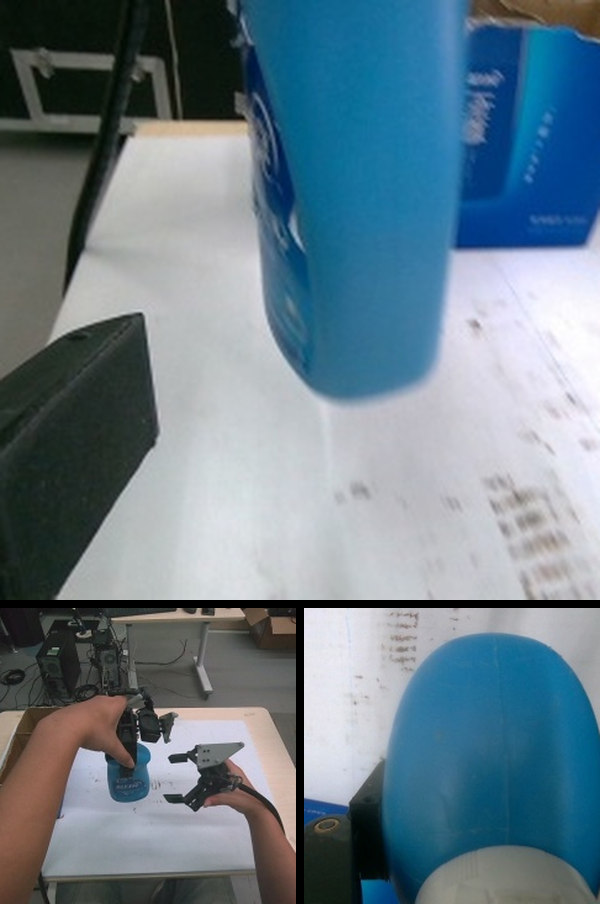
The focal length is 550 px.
In this image, the depth of point (356, 521) is roughly 24.1 cm.
In the real scene, the open blue box at (551, 139) and the bottle at (358, 188) are separated by 30.6 cm, point to point.
Relative to the camera, the bottle at (358, 188) sits at a depth of 10.8 cm.
